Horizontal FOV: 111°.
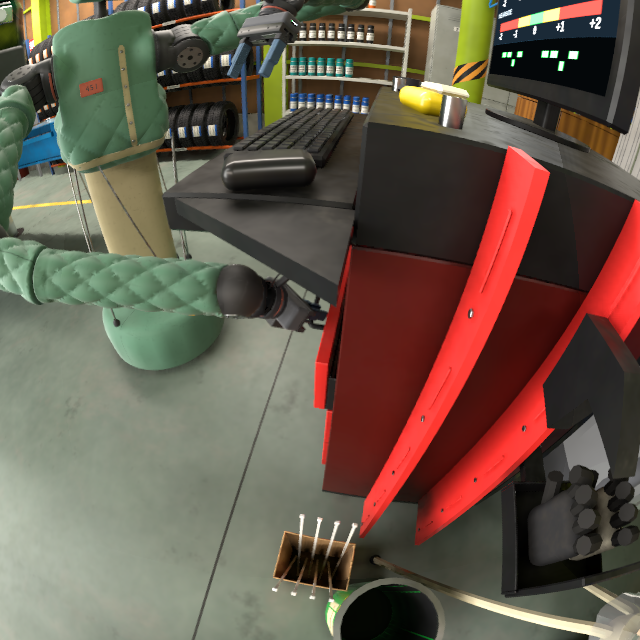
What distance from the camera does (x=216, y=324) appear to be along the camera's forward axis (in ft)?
4.198

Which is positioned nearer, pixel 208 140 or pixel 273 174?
pixel 273 174

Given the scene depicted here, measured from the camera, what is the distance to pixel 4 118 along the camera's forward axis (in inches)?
15.55

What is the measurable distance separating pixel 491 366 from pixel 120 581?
1094 mm

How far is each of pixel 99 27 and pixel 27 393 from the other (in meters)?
1.424

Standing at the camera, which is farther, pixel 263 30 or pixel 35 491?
pixel 35 491

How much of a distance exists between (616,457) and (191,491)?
1035mm

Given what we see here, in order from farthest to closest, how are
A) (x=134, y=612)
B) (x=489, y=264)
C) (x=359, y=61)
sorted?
(x=359, y=61) → (x=134, y=612) → (x=489, y=264)

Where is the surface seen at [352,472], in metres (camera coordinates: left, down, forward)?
(-0.075, 0.350, 0.702)

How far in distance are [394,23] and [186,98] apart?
2.539 meters

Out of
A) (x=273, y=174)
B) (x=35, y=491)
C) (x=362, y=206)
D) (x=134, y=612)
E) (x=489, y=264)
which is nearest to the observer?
(x=489, y=264)

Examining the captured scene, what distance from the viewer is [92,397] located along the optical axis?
107.7 centimetres

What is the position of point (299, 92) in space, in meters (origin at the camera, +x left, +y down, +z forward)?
(0.222, -2.466, 2.999)

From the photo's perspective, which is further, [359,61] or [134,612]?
[359,61]

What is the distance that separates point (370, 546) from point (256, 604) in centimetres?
36.2

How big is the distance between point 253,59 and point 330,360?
3.592 meters

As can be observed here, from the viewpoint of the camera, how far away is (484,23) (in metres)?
0.731

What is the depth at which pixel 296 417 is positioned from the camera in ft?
3.581

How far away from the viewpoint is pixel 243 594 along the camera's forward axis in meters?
0.663

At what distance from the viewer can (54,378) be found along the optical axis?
1117 mm

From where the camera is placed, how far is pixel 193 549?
74.3 cm

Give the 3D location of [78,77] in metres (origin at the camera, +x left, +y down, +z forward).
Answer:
(0.624, -0.627, 0.526)

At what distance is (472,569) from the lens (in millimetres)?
705
